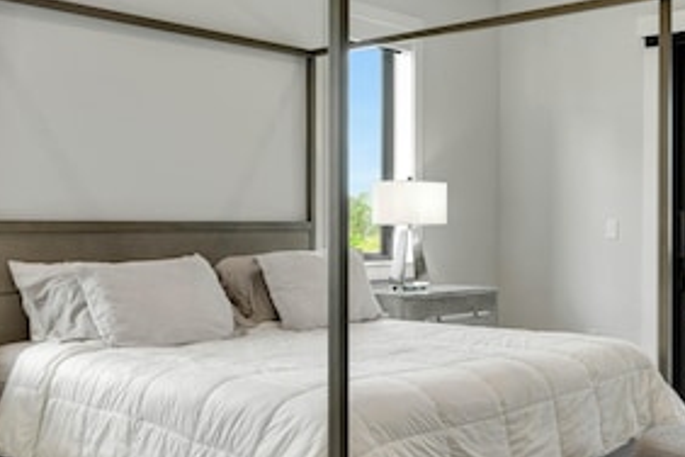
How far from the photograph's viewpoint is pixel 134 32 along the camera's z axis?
13.8 ft

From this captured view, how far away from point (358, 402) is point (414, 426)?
18 centimetres

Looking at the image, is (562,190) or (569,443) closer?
(569,443)

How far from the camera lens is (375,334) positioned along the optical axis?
3.83 m

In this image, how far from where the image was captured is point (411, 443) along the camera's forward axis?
250 cm

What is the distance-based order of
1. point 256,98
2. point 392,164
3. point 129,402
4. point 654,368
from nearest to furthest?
point 129,402
point 654,368
point 256,98
point 392,164

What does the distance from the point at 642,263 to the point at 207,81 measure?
2776mm

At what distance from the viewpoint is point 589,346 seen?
3.40 metres

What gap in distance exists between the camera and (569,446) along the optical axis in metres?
3.02

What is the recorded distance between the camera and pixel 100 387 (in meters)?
2.98

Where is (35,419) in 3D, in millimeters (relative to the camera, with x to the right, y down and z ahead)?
(-1022, 635, 3200)

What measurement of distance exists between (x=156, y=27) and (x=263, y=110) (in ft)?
2.52

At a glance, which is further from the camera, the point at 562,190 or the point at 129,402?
the point at 562,190

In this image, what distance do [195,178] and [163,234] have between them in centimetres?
36

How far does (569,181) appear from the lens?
233 inches

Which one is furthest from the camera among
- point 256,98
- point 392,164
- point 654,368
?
point 392,164

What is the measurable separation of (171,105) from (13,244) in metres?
1.01

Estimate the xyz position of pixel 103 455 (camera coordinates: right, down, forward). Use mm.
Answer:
(-714, 680, 2870)

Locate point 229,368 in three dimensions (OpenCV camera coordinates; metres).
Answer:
(-0.34, 0.42, 2.89)

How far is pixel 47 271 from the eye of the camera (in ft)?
12.1

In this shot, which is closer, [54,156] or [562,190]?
[54,156]

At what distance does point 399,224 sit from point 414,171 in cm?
75

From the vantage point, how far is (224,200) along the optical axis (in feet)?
15.0
